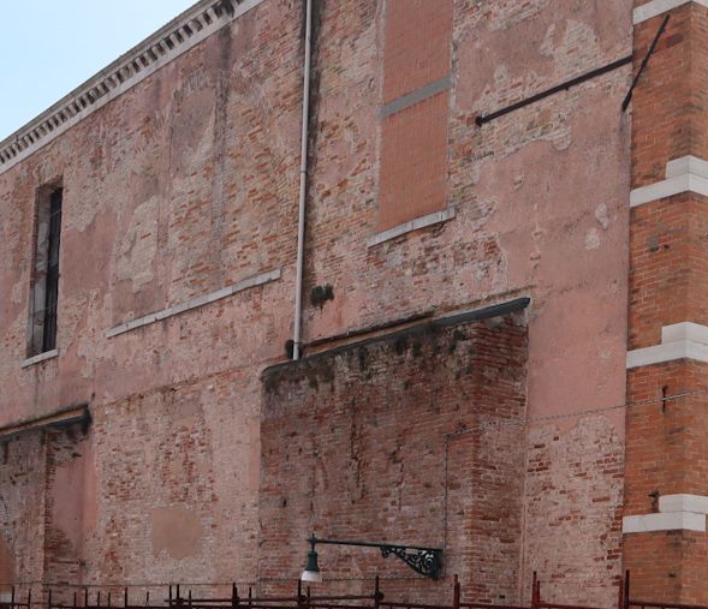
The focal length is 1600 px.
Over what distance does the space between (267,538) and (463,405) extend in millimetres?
3983

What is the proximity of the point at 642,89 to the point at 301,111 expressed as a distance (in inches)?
258

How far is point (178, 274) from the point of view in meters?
23.0

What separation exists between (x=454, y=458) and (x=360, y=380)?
1.92 meters

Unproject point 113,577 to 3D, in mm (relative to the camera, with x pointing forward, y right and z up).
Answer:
(23687, -3501, -3991)

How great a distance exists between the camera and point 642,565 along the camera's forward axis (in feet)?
45.5

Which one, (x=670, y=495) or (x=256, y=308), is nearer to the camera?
(x=670, y=495)

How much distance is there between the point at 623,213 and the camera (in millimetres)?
14818

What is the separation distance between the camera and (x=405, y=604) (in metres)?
14.6

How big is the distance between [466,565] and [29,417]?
1428cm

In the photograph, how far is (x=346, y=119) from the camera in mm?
19362

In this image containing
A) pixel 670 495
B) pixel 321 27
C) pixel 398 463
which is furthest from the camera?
pixel 321 27

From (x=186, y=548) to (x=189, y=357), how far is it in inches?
104

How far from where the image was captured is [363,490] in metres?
16.8

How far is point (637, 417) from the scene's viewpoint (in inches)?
559

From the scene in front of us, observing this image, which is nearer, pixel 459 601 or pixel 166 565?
pixel 459 601

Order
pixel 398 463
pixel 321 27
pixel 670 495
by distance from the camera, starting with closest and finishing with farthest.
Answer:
pixel 670 495
pixel 398 463
pixel 321 27

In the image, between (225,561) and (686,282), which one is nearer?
(686,282)

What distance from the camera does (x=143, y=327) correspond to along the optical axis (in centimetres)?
2389

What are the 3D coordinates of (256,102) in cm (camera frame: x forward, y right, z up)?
(2157, -129, 270)

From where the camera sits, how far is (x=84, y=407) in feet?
83.8

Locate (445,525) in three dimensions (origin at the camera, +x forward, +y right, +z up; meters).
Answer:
(15.48, 0.89, -2.15)

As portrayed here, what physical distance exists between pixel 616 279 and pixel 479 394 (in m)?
1.76
